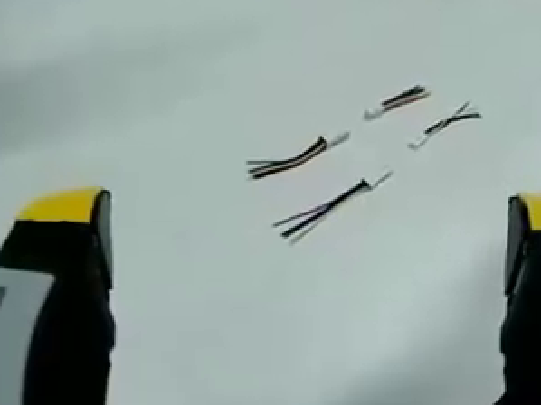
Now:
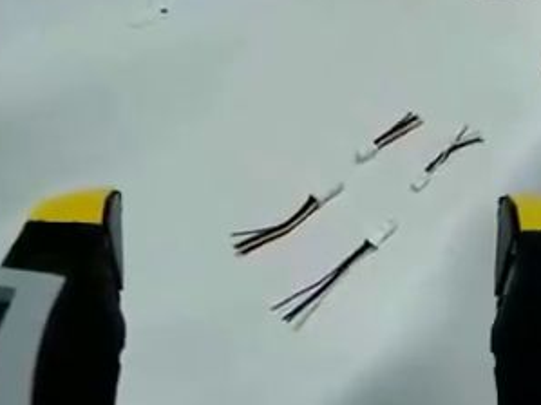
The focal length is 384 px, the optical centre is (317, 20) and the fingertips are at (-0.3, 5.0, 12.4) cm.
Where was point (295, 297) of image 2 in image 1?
[294, 218]
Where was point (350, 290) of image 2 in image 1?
[344, 218]
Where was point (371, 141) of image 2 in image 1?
[380, 103]
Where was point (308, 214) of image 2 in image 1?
[317, 152]
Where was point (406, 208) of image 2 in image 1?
[402, 160]
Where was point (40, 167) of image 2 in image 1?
[76, 107]
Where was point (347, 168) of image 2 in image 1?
[355, 122]
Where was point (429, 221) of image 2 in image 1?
[422, 174]
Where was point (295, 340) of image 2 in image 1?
[290, 252]
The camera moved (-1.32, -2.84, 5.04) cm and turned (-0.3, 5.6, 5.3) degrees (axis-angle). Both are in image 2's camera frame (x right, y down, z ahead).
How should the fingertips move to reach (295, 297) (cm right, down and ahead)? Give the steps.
In image 1: (294, 218)
Lens distortion: too large to triangulate
Depth by eye ≈ 18.3 cm
Right of the camera ≈ -1.3 cm
Down from the camera ≈ 16.4 cm
From the fingertips = (right, down, depth) - fingertips = (-1.3, 16.4, 18.3) - (-0.3, 5.0, 12.4) = (-1.0, 11.4, 5.9) cm
Is that point where the fingertips would close? no
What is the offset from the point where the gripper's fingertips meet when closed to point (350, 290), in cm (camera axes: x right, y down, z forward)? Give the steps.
In image 1: (344, 218)
Lens distortion: too large to triangulate
Depth by eye ≈ 18.8 cm
Right of the camera ≈ 2.0 cm
Down from the camera ≈ 16.2 cm
From the fingertips = (right, down, depth) - fingertips = (2.0, 16.2, 18.8) - (-0.3, 5.0, 12.4) = (2.3, 11.2, 6.4) cm
Is that point where the fingertips would close? no
